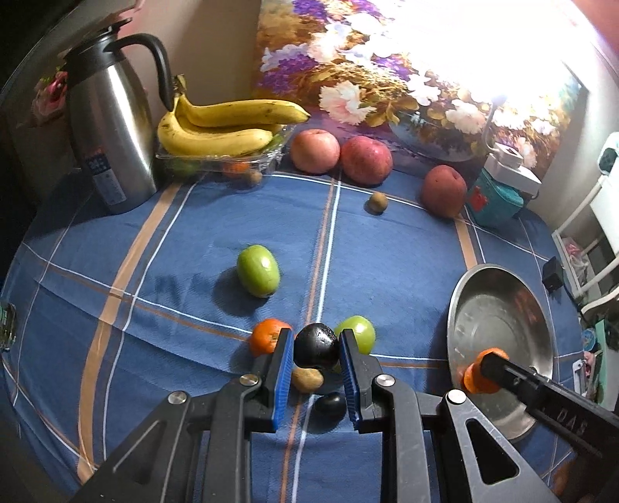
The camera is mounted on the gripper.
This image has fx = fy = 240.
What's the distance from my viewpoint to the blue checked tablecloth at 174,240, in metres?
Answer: about 0.244 m
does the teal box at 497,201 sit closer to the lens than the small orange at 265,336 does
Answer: no
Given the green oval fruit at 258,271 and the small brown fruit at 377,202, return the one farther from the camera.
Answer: the small brown fruit
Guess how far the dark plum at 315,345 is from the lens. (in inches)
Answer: about 4.7 in
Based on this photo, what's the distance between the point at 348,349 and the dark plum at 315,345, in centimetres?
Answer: about 2.2 cm
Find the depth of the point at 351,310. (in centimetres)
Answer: about 23.1 cm
